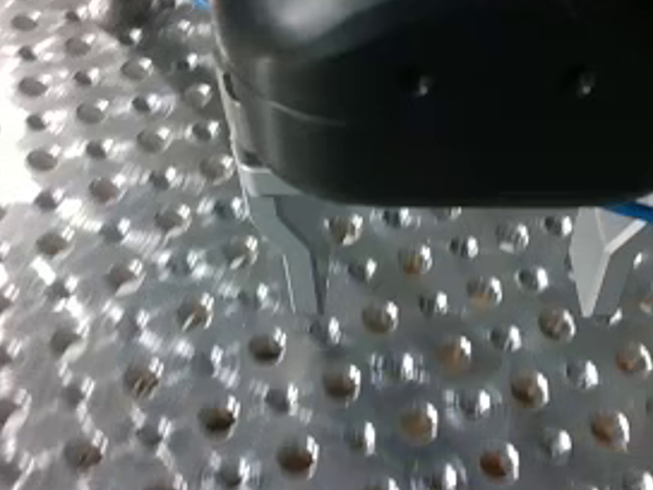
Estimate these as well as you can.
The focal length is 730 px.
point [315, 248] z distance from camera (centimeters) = 14.9
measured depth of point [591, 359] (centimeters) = 17.3
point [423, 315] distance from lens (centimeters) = 17.9
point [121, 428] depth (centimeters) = 16.4
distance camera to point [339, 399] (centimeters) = 16.8
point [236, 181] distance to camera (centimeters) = 20.1
